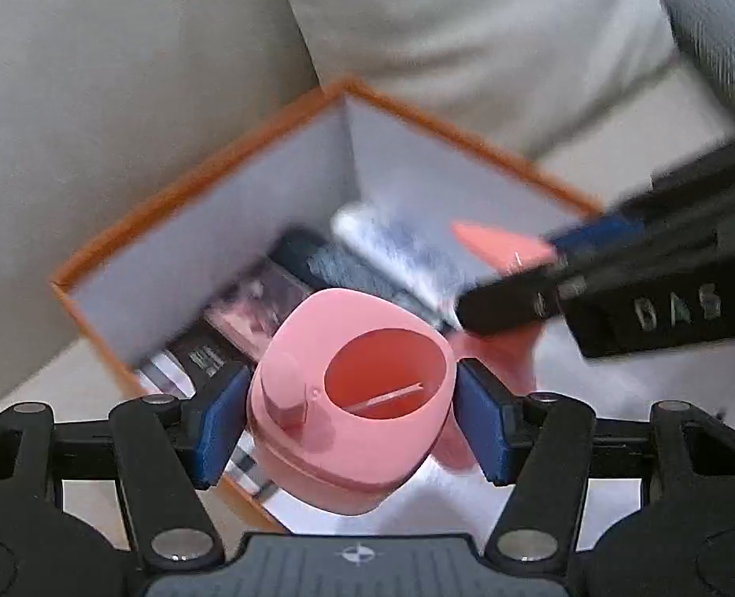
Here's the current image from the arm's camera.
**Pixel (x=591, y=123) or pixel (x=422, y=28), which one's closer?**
Pixel (x=422, y=28).

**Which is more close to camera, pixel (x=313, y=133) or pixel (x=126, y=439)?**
Pixel (x=126, y=439).

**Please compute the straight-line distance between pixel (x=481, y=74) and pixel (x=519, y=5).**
0.072 m.

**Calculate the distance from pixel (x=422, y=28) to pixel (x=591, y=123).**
0.200 m.

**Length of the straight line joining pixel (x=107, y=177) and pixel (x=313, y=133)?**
0.144 m.

